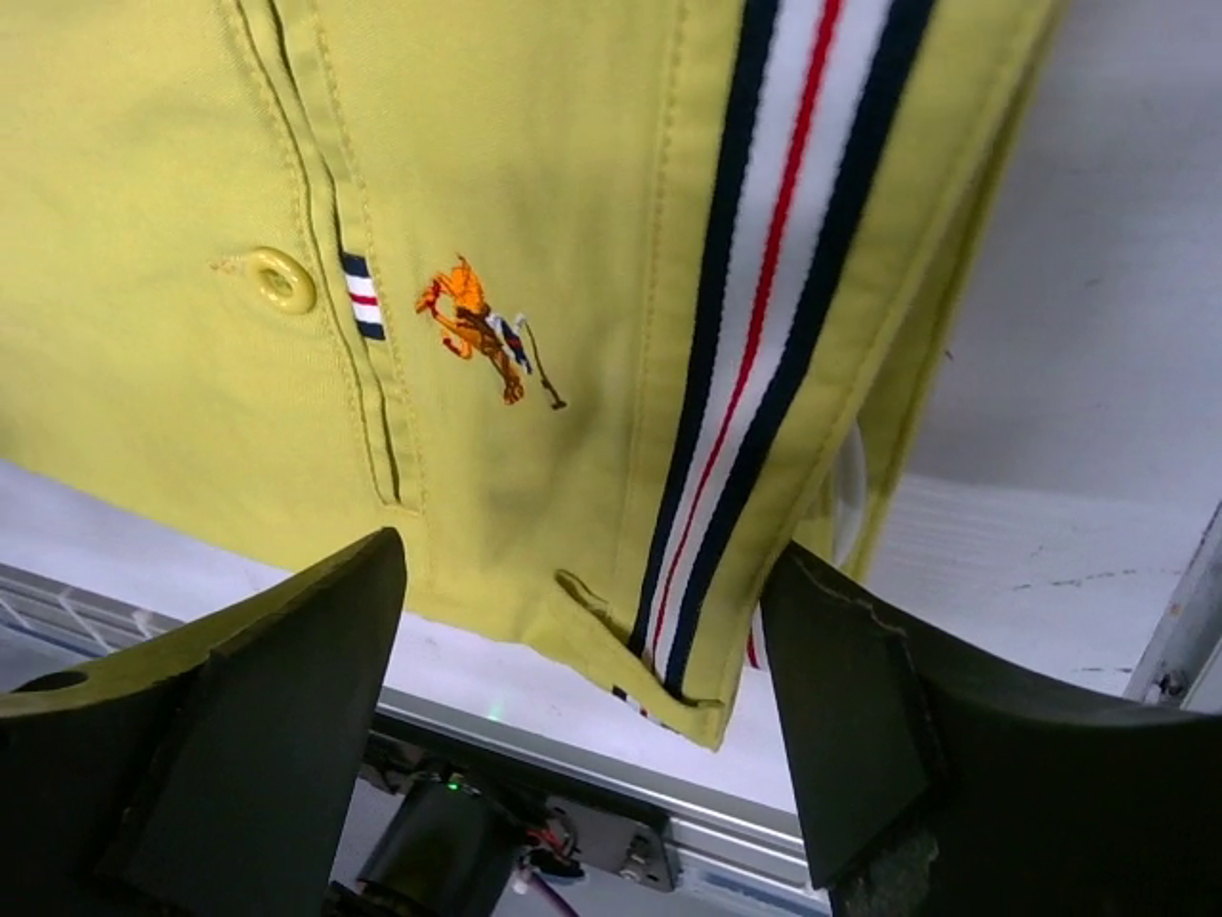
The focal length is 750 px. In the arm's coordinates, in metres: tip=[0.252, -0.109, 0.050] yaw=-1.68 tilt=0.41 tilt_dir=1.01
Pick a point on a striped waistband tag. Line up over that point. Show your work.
Striped waistband tag: at (367, 310)
Going straight down, the gripper lands at: (604, 511)
Error right in the picture ≈ -0.053 m
Error up in the picture ≈ 0.035 m
Picture right, in the arm's axes = (cos(yaw), sin(yaw)) = (cos(-1.68), sin(-1.68)) = (-0.109, -0.994)
Picture up, in the arm's axes = (-sin(yaw), cos(yaw)) = (0.994, -0.109)
Move = error right · picture right + error up · picture up = -0.053 · (-0.109, -0.994) + 0.035 · (0.994, -0.109) = (0.041, 0.049) m
New position = tip + move = (0.252, -0.109) + (0.041, 0.049) = (0.293, -0.060) m
Distance to move = √(0.041² + 0.049²) = 0.064 m
Already lined up (within 0.02 m)? 0.064 ≥ 0.02, so no
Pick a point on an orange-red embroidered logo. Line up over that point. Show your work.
Orange-red embroidered logo: at (472, 329)
Going straight down, the gripper lands at: (604, 511)
Error right in the picture ≈ -0.028 m
Error up in the picture ≈ 0.037 m
Picture right, in the arm's axes = (cos(yaw), sin(yaw)) = (cos(-1.68), sin(-1.68)) = (-0.109, -0.994)
Picture up, in the arm's axes = (-sin(yaw), cos(yaw)) = (0.994, -0.109)
Move = error right · picture right + error up · picture up = -0.028 · (-0.109, -0.994) + 0.037 · (0.994, -0.109) = (0.040, 0.024) m
New position = tip + move = (0.252, -0.109) + (0.040, 0.024) = (0.292, -0.085) m
Distance to move = √(0.040² + 0.024²) = 0.047 m
Already lined up (within 0.02 m)? 0.047 ≥ 0.02, so no
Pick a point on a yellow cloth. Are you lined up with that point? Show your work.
Yellow cloth: at (524, 157)
Going straight down, the gripper lands at: (604, 511)
Error right in the picture ≈ -0.013 m
Error up in the picture ≈ 0.072 m
Picture right, in the arm's axes = (cos(yaw), sin(yaw)) = (cos(-1.68), sin(-1.68)) = (-0.109, -0.994)
Picture up, in the arm's axes = (-sin(yaw), cos(yaw)) = (0.994, -0.109)
Move = error right · picture right + error up · picture up = -0.013 · (-0.109, -0.994) + 0.072 · (0.994, -0.109) = (0.073, 0.005) m
New position = tip + move = (0.252, -0.109) + (0.073, 0.005) = (0.325, -0.104) m
Distance to move = √(0.073² + 0.005²) = 0.073 m
Lined up (within 0.02 m)? 0.073 ≥ 0.02, so no
